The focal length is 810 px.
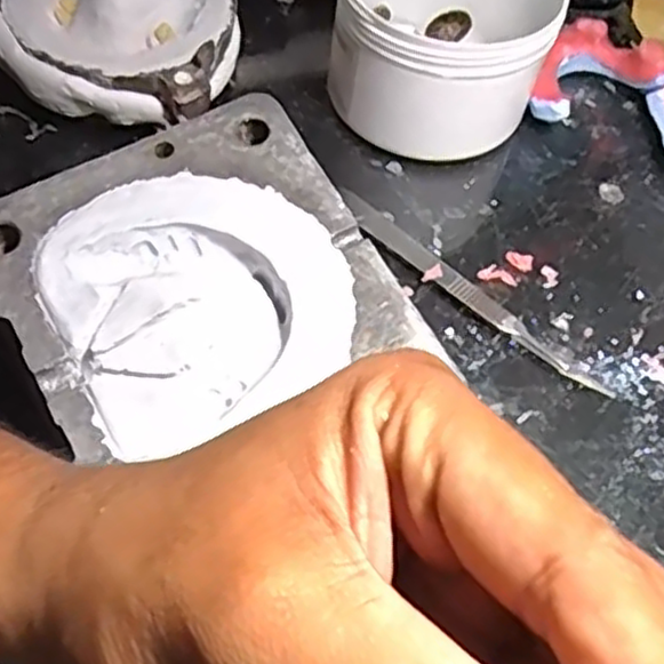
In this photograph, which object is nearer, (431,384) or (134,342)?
(431,384)

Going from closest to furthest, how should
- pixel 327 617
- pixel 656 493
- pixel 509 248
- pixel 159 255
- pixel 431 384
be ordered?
1. pixel 327 617
2. pixel 431 384
3. pixel 159 255
4. pixel 656 493
5. pixel 509 248

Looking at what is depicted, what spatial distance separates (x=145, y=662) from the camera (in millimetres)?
121

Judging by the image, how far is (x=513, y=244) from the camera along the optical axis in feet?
1.11

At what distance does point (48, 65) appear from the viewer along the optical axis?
0.33m

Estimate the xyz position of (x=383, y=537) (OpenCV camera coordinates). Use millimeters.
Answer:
(8, 32, 128)

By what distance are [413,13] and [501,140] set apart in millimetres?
75

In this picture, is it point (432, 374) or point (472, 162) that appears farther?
point (472, 162)

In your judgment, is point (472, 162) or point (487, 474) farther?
point (472, 162)

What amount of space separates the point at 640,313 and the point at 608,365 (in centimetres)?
3.1

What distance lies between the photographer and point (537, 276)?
33.0 cm

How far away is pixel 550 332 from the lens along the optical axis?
12.42 inches

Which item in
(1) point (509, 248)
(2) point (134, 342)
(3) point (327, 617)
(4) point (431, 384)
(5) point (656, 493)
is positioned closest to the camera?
(3) point (327, 617)

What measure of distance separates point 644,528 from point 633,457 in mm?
26

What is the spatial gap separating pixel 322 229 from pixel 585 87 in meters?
0.21

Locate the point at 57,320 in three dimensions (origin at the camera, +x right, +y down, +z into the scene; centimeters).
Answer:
(-8.0, -0.3, 23.3)

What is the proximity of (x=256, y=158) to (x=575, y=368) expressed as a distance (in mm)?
140

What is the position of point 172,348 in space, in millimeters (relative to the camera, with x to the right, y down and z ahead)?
(-47, 5, 234)

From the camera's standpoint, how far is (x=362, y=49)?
32.9cm

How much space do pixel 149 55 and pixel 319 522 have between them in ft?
0.89

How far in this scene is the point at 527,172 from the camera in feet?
1.20

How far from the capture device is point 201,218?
25.4 cm

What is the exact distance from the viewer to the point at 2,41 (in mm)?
328
